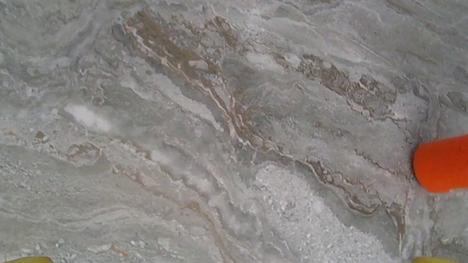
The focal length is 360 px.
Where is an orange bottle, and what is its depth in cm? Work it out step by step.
Position in the image: (463, 159)
Edge pixels: (461, 136), (465, 188)
Size in the image = √((465 - 461)² + (188 - 136)²) = 52 px
Real size ≈ 4.8 cm
Depth = focal length · real size / size in the image = 360 · 4.8 / 52 = 33.2 cm
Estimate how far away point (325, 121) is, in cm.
33.4
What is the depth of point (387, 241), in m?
0.33
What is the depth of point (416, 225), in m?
0.35
